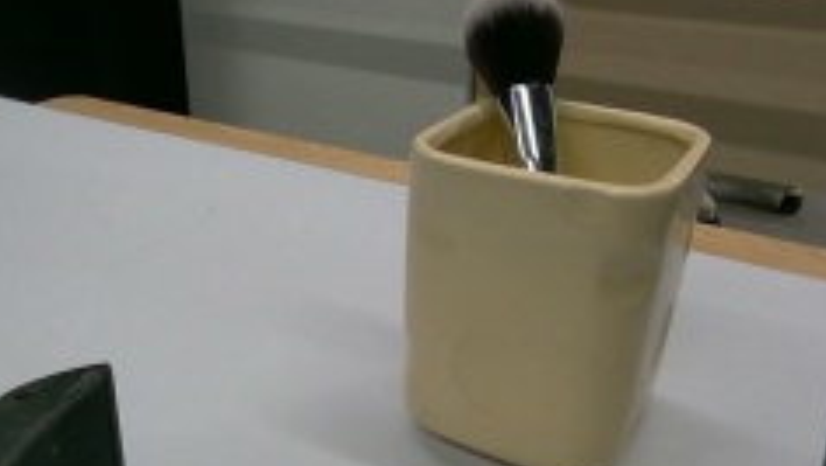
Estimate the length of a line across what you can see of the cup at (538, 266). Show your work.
True span ≈ 12.9 cm
Edges: (502, 461), (569, 103)
Apparent span = sqrt((569 - 502)^2 + (461 - 103)^2) = 364 px
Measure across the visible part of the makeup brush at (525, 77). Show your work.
True span ≈ 2.5 cm
Edges: (481, 77), (554, 77)
Apparent span = 554 - 481 = 73 px
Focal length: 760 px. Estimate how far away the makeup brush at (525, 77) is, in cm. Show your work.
Distance = focal length * true span / apparent span = 760 * 2.5 / 73 = 26.0 cm
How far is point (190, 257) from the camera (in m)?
0.406
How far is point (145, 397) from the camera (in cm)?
30.0
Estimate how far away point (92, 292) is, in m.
0.372
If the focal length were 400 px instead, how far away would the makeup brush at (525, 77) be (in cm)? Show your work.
Distance = focal length * true span / apparent span = 400 * 2.5 / 73 = 13.7 cm
